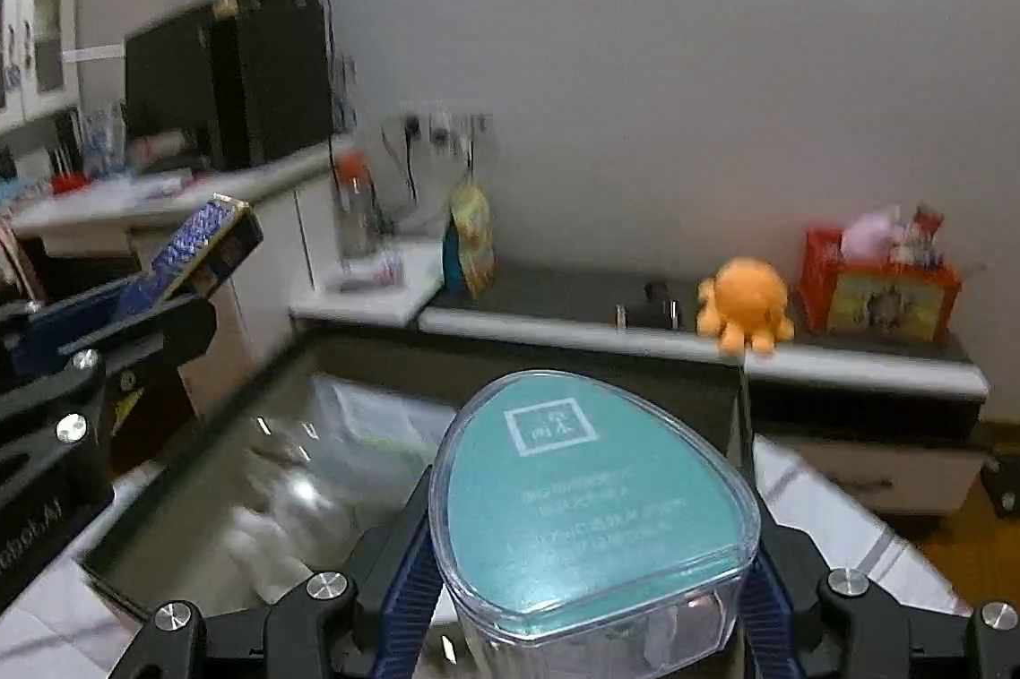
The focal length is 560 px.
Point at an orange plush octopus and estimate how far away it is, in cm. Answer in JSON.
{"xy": [742, 300], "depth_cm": 97.9}
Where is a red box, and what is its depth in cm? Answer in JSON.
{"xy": [881, 282], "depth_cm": 97.9}
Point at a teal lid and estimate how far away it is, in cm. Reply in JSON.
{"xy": [594, 524], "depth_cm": 8.8}
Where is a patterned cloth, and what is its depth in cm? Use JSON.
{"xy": [854, 533], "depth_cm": 25.1}
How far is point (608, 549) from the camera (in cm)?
8.4
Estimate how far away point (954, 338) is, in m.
1.029
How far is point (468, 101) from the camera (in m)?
1.173
